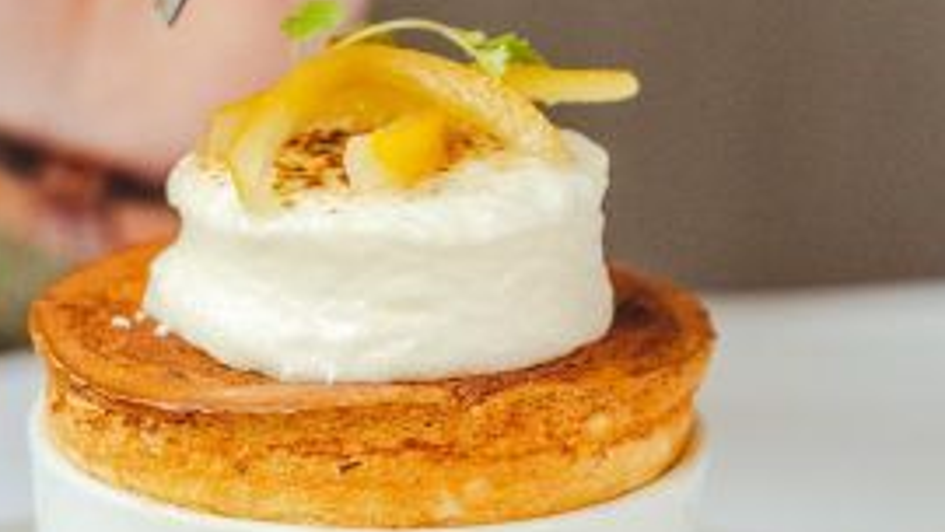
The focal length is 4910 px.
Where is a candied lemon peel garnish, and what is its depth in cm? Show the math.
Position in the image: (404, 106)
Opposite edges: (204, 138), (631, 75)
Apparent size = sqrt((631 - 204)^2 + (138 - 75)^2) = 432 px
Physical size ≈ 5.7 cm
Distance from the camera = focal length * physical size / apparent size = 4910 * 5.7 / 432 = 64.8 cm
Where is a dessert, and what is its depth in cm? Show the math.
Position in the image: (376, 313)
Opposite edges: (40, 348), (684, 292)
Apparent size = sqrt((684 - 40)^2 + (348 - 292)^2) = 646 px
Physical size ≈ 8.4 cm
Distance from the camera = focal length * physical size / apparent size = 4910 * 8.4 / 646 = 63.8 cm
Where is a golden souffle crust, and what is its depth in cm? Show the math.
Position in the image: (376, 425)
Opposite edges: (47, 404), (691, 425)
Apparent size = sqrt((691 - 47)^2 + (425 - 404)^2) = 644 px
Physical size ≈ 8.3 cm
Distance from the camera = focal length * physical size / apparent size = 4910 * 8.3 / 644 = 63.3 cm
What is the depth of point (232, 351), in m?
0.643
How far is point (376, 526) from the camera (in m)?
0.630
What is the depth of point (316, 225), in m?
0.633
